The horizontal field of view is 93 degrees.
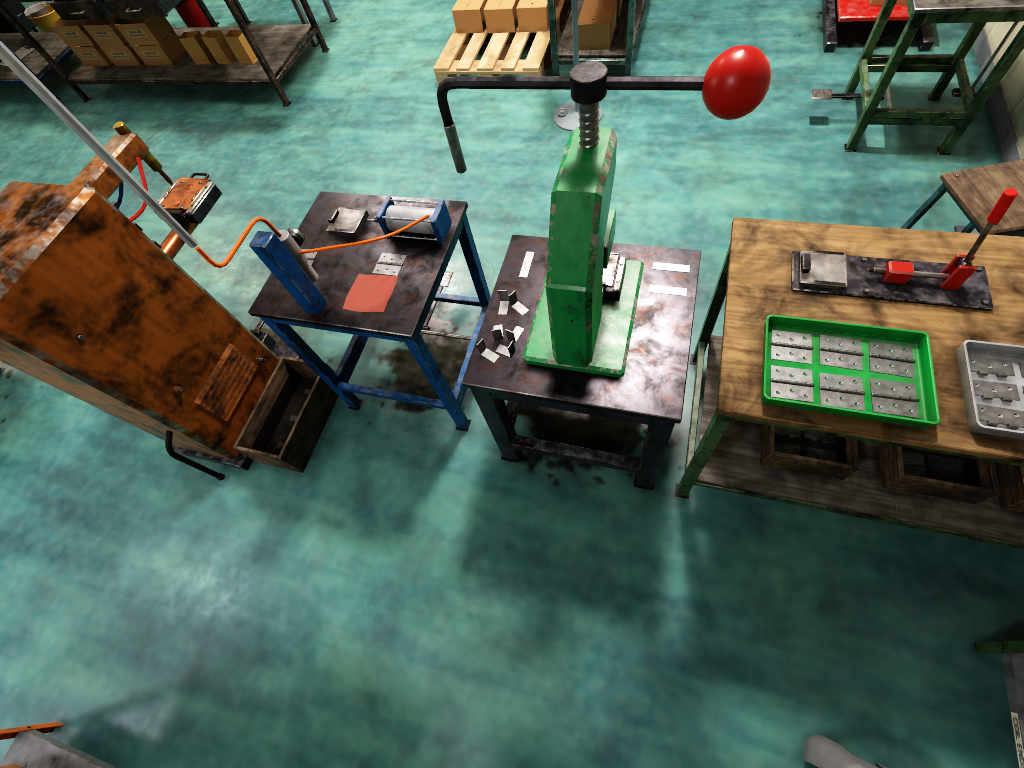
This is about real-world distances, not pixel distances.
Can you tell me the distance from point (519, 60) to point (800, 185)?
2122mm

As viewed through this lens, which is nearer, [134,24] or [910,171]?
[910,171]

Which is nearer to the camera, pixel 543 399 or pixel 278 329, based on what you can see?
pixel 543 399

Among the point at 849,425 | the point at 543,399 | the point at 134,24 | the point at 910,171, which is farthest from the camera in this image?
the point at 134,24

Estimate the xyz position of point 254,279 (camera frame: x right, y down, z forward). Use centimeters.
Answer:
(-159.0, -64.5, 302.5)

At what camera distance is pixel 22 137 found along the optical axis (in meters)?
4.320

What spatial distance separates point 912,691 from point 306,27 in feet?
18.239

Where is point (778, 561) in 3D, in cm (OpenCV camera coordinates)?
(101.4, 67.5, 186.4)

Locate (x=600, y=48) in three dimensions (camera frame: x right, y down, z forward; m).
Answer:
(0.590, -2.239, 3.269)

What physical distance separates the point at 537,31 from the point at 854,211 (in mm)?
2558

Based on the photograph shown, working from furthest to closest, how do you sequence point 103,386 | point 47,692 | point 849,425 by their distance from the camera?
point 47,692 > point 103,386 > point 849,425

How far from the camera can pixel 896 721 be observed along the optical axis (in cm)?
159.4

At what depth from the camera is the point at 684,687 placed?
5.648 feet

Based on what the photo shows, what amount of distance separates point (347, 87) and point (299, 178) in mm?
1053

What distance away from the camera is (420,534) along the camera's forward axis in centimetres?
211.8

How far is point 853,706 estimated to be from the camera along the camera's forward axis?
64.10 inches

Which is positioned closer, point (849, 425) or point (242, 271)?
point (849, 425)

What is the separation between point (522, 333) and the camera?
1.638 m

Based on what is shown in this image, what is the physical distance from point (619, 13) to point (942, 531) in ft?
11.762

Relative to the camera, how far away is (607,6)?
3.222 metres

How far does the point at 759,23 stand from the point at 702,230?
2051 mm

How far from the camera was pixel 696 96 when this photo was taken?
322.4cm

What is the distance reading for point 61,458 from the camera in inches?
102.23
